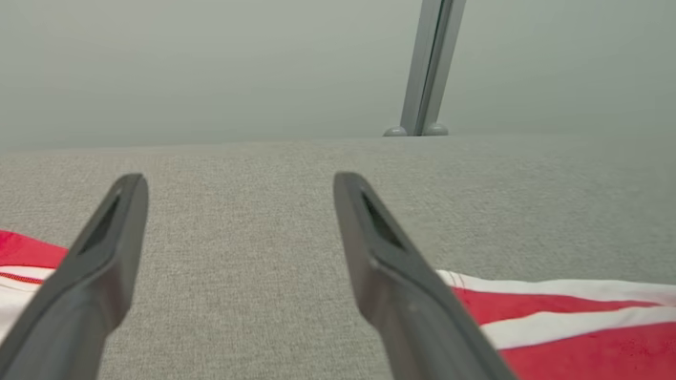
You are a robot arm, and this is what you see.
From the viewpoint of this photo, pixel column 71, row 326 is 0.065 m away.
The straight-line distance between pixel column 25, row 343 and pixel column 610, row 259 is 0.342 m.
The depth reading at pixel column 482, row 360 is 0.068 m.
